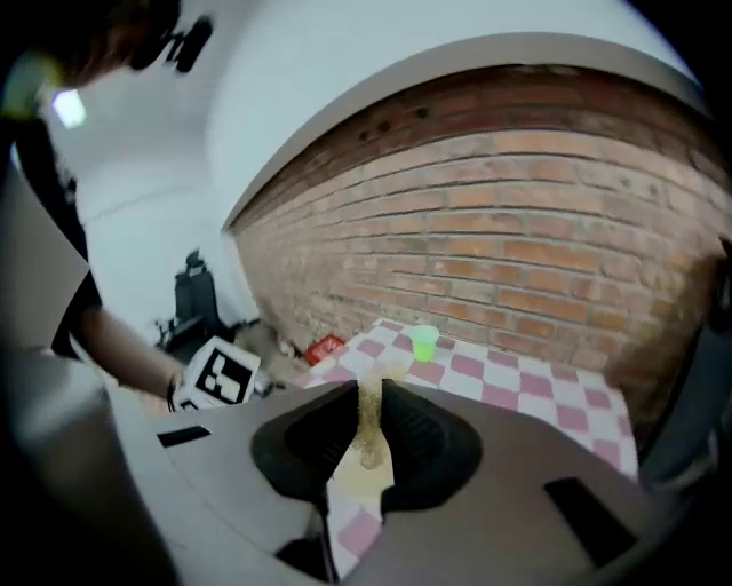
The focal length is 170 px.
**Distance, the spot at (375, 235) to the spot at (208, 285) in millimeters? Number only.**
1462

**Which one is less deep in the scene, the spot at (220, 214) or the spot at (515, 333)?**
spot at (515, 333)

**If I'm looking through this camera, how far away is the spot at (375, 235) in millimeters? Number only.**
554

